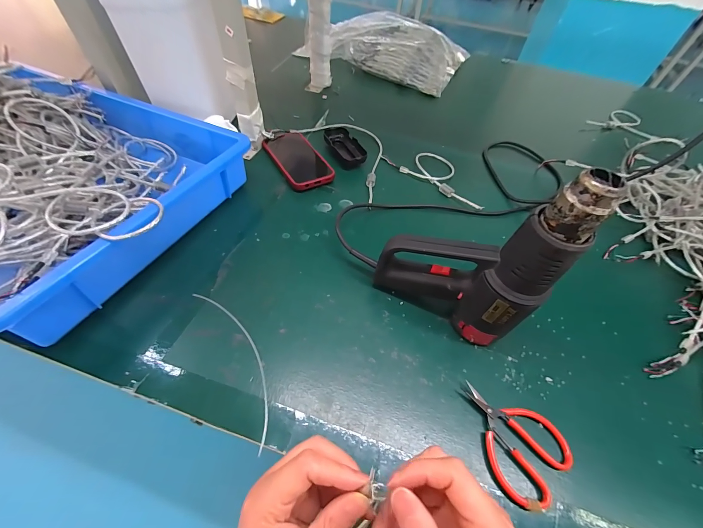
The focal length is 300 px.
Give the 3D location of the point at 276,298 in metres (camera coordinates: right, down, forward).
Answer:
(-0.098, 0.045, 0.390)

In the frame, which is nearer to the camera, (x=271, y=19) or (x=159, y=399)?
(x=159, y=399)

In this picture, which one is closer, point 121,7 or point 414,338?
point 414,338

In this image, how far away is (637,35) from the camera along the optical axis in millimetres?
1258

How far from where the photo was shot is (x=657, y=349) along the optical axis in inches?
14.91

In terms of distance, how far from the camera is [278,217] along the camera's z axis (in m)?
0.479

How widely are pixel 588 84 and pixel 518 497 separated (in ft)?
5.012

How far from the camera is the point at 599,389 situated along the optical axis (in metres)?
0.354

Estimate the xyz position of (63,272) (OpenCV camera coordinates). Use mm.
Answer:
(-274, 8, 283)

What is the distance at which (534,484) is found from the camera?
0.953 ft

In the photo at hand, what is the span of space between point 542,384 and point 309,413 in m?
0.274

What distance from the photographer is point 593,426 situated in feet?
1.075

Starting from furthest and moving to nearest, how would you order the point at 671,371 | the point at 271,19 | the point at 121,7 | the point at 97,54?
the point at 271,19
the point at 97,54
the point at 121,7
the point at 671,371

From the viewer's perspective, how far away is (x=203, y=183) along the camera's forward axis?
41.4cm

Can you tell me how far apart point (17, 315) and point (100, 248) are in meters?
0.084

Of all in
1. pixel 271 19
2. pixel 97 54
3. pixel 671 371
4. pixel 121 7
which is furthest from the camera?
pixel 271 19

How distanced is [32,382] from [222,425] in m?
1.741

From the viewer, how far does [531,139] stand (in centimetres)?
146.1

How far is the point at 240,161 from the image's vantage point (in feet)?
1.536

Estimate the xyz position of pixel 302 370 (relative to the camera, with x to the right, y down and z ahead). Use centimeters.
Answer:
(-5.7, 12.1, 34.0)

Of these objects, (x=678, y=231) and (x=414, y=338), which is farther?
(x=678, y=231)

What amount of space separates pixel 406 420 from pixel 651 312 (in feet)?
1.291

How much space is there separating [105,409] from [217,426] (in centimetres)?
161.9
